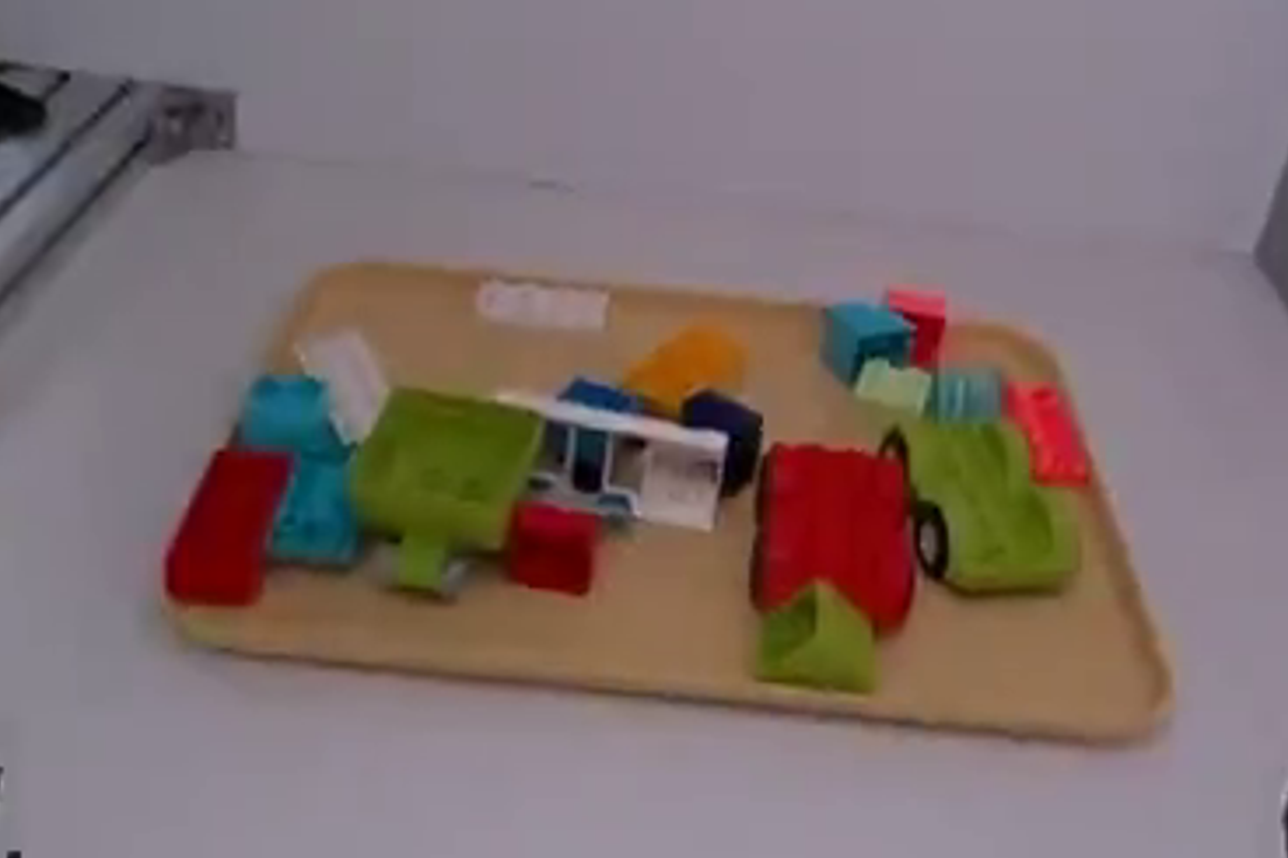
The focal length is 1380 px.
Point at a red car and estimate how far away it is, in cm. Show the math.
Location: (827, 506)
Edges: (757, 531), (907, 543)
Apparent size = √((907 − 757)² + (543 − 531)²) = 150 px
Real size ≈ 5.9 cm
Distance from the camera = focal length × real size / apparent size = 1380 × 5.9 / 150 = 54.3 cm
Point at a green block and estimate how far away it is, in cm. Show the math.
Location: (820, 646)
Edges: (760, 626), (874, 645)
Apparent size = √((874 − 760)² + (645 − 626)²) = 116 px
Real size ≈ 4.2 cm
Distance from the camera = focal length × real size / apparent size = 1380 × 4.2 / 116 = 50.0 cm
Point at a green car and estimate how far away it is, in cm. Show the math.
Location: (992, 534)
Edges: (911, 509), (1075, 501)
Apparent size = √((1075 − 911)² + (509 − 501)²) = 164 px
Real size ≈ 6.9 cm
Distance from the camera = focal length × real size / apparent size = 1380 × 6.9 / 164 = 58.1 cm
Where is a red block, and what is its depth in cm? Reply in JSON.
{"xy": [211, 569], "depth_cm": 50.1}
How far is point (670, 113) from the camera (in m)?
0.810
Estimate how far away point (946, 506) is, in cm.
55.8
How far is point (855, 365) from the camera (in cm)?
66.0
